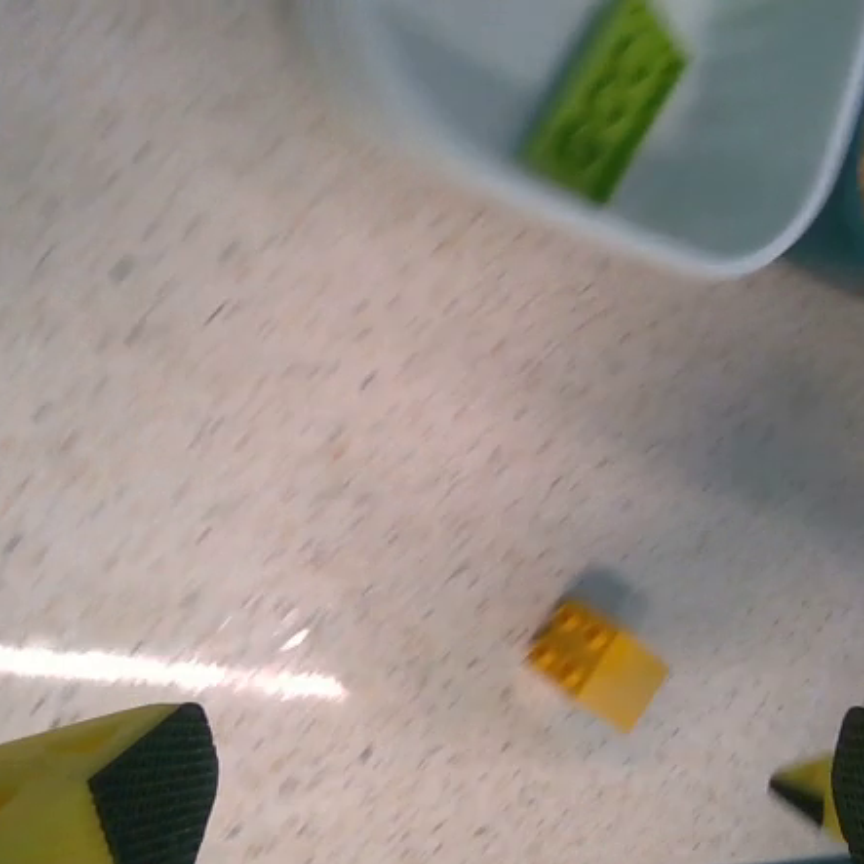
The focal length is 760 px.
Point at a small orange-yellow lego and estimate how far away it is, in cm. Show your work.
Pixel: (597, 662)
Edges: (544, 625), (648, 701)
Span in pixels = sqrt((648 - 544)**2 + (701 - 625)**2) = 129 px
True span ~ 5.0 cm
Distance = focal length * true span / span in pixels = 760 * 5.0 / 129 = 29.5 cm
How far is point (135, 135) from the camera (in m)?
0.18
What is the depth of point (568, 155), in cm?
23.6
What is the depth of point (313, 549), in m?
0.23
